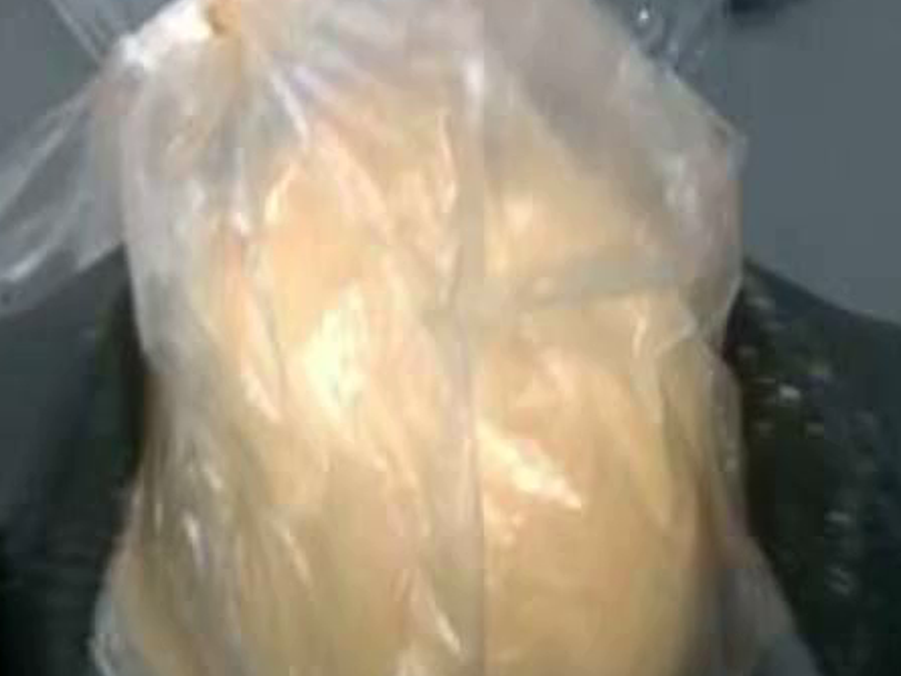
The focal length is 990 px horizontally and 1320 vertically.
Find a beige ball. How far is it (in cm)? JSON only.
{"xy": [416, 581], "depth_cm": 9.6}
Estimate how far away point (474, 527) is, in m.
0.096
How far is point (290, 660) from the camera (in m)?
0.098
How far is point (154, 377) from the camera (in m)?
0.111
